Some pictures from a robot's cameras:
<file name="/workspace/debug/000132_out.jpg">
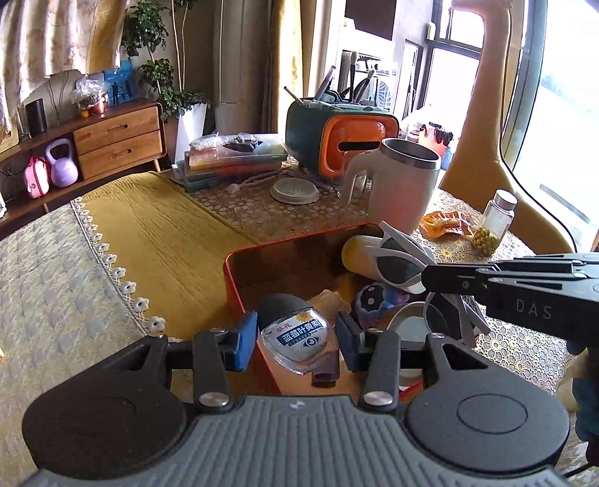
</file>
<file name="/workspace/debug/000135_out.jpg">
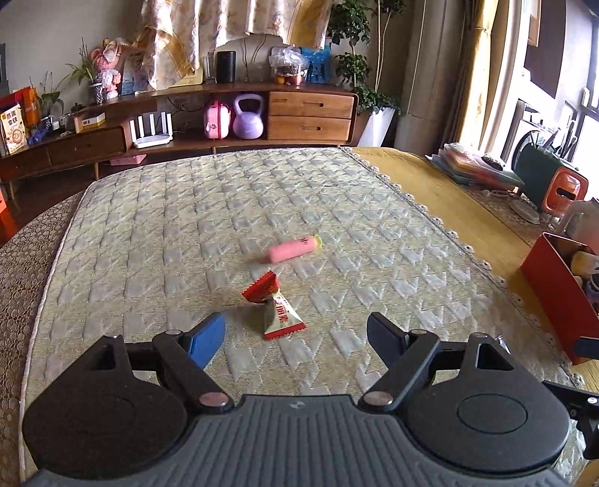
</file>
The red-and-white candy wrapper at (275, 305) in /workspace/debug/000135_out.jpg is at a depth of 221mm.
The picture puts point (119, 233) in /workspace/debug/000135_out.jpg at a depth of 303mm.
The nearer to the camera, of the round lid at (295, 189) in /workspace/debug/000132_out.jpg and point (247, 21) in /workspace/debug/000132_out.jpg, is the round lid at (295, 189) in /workspace/debug/000132_out.jpg.
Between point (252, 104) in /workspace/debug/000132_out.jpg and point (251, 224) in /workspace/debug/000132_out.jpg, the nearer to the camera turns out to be point (251, 224) in /workspace/debug/000132_out.jpg.
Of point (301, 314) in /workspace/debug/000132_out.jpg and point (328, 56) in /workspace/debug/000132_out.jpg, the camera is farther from point (328, 56) in /workspace/debug/000132_out.jpg.
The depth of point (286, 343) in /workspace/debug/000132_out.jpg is 140mm.
